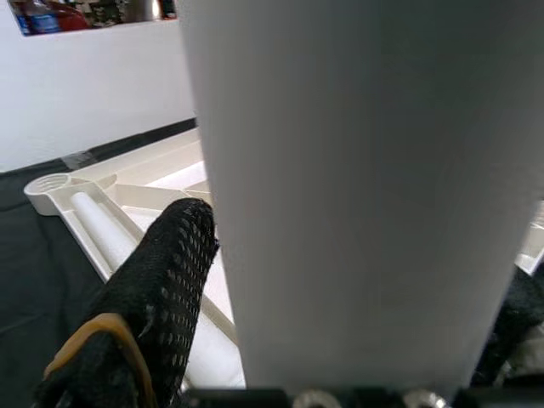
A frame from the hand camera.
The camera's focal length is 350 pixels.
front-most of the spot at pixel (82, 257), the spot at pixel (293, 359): spot at pixel (293, 359)
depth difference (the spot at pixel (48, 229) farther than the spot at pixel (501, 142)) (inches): 14.0
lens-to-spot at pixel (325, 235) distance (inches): 2.1
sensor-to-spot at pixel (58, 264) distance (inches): 13.9
